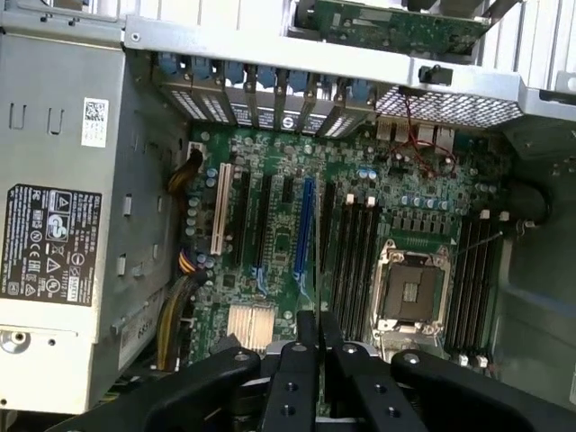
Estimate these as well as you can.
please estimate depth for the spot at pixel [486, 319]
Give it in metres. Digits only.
0.369
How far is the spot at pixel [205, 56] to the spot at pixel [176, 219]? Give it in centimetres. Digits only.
18.0
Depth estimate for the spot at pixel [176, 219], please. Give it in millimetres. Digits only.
338
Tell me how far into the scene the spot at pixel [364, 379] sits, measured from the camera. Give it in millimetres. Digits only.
87
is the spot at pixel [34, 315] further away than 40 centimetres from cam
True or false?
false
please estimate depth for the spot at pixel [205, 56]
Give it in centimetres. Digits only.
19.4
